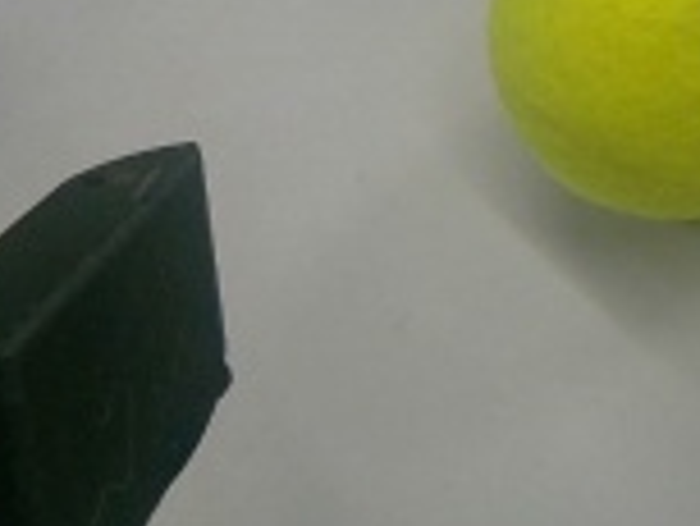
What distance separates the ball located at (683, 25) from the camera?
I'd say 5.5 inches.
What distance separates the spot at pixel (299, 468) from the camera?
I'd say 7.9 inches.
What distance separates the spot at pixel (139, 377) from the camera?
I'd say 3.4 inches.
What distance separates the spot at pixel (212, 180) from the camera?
I'd say 9.5 inches.
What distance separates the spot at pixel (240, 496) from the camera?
I'd say 8.0 inches.
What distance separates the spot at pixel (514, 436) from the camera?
I'd say 7.3 inches.
